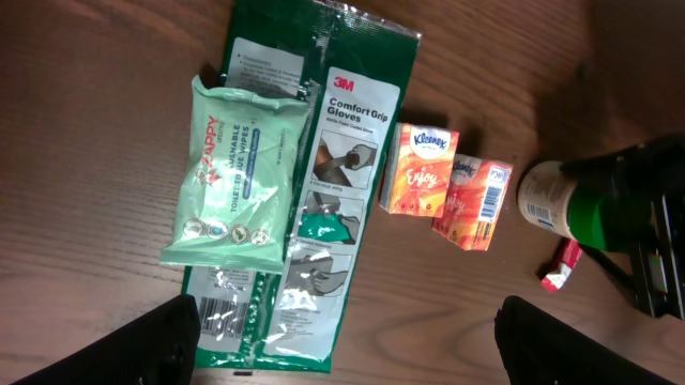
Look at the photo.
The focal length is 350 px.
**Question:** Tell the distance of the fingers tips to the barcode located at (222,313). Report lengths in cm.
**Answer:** I'd put it at 21.3 centimetres.

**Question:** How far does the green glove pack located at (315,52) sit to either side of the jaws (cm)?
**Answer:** Approximately 2.2 centimetres left.

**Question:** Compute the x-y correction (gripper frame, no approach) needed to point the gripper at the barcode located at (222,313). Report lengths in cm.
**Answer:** Move the gripper 9.8 centimetres left and 13.4 centimetres down.

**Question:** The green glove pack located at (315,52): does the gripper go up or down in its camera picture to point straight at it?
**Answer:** That's a move up.

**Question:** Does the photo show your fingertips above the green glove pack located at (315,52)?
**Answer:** No.

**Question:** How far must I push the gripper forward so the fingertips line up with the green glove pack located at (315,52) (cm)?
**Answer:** 20.2 centimetres forward.

